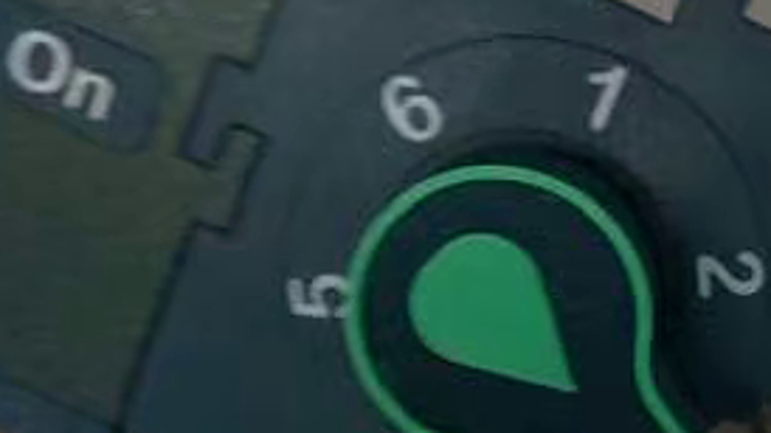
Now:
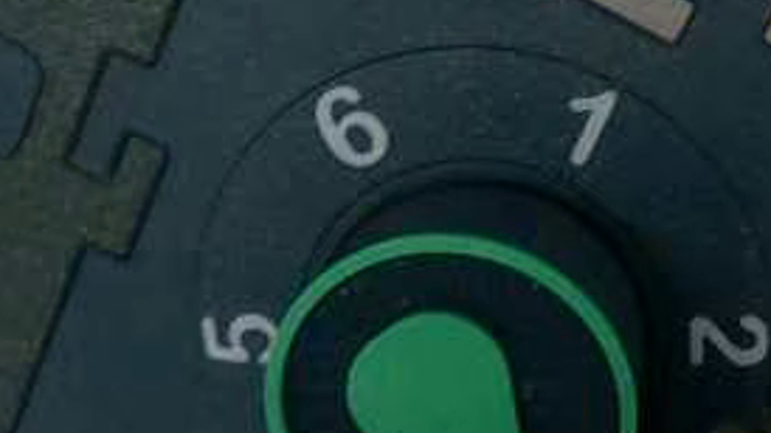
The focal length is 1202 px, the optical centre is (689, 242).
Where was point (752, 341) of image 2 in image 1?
[749, 274]
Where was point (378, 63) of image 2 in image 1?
[432, 54]
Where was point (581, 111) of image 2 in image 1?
[597, 84]
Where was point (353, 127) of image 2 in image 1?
[413, 109]
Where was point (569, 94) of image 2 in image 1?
[588, 70]
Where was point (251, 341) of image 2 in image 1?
[329, 298]
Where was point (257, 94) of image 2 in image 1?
[336, 86]
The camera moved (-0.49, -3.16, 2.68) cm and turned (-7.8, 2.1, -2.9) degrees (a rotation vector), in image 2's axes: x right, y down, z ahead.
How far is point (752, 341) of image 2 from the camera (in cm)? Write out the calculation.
Same point in image 1: (749, 274)
Lens distortion: small
Without the rotation = (749, 274) rotated by (7.8, -2.1, 2.9) degrees = (708, 112)
Disparity in y = 112 - 341 = -229 px
Pixels from centre = 112 - 242 = -130 px
Depth = (focal length * move down - pixels from centre * move ahead) / disparity = (1202 * (-3.16) - (-130) * 2.68) / (-229) = (-3798.32 - (-348.4)) / (-229) = -3449.92 / (-229) = 15.1 cm
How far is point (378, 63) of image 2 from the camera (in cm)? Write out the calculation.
Same point in image 1: (432, 54)
Lens distortion: small
Without the rotation = (432, 54) rotated by (7.8, -2.1, 2.9) degrees = (391, -135)
Disparity in y = -135 - 63 = -198 px
Pixels from centre = -135 - 242 = -377 px
Depth = (focal length * move down - pixels from centre * move ahead) / disparity = (1202 * (-3.16) - (-377) * 2.68) / (-198) = (-3798.32 - (-1010.36)) / (-198) = -2787.96 / (-198) = 14.1 cm
